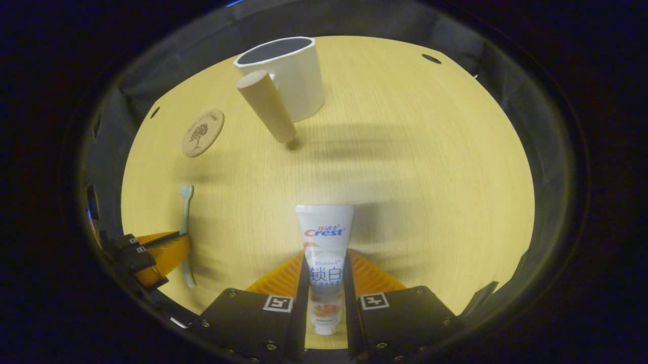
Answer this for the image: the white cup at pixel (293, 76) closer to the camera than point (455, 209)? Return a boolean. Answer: True
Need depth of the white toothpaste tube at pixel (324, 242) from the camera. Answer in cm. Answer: 11.8cm.
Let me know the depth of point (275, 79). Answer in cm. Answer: 10.8cm.
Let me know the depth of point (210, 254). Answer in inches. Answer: 5.9in.
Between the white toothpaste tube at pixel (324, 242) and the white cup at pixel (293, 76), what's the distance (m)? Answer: 0.162m.
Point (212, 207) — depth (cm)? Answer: 16.2cm.
